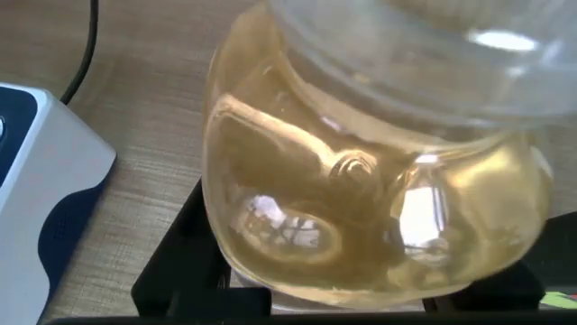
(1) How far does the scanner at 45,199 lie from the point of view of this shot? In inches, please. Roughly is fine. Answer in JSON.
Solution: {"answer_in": 5}
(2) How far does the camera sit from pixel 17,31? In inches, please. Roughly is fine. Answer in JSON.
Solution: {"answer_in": 9}
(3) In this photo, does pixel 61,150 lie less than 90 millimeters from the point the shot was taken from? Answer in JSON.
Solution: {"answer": false}
